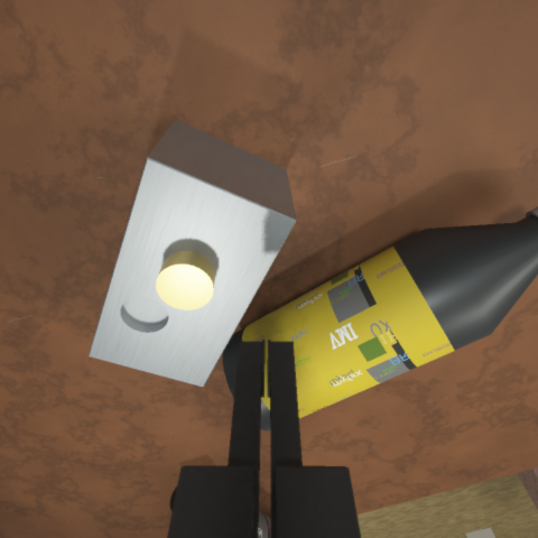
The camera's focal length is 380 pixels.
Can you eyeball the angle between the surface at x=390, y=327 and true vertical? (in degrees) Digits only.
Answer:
58
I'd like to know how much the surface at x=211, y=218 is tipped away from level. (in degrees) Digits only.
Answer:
0
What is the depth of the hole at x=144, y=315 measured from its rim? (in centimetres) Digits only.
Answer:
0.5
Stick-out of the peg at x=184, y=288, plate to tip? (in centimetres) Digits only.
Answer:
1.1
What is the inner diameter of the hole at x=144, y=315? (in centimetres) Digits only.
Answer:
2.2
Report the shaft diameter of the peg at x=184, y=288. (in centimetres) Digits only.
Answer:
2.3
